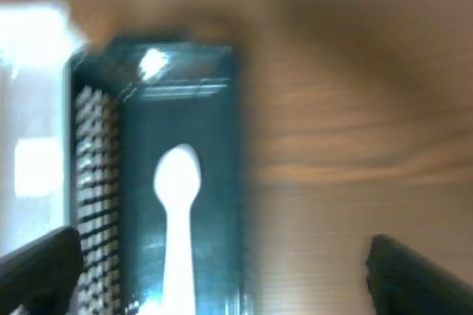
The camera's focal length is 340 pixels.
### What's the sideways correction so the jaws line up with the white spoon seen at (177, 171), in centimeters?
Left by 4.3 centimeters

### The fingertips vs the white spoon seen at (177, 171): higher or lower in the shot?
Lower

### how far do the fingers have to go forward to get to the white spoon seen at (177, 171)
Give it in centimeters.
20.1 centimeters

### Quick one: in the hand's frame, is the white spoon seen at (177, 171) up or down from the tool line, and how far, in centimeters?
Down by 9.3 centimeters

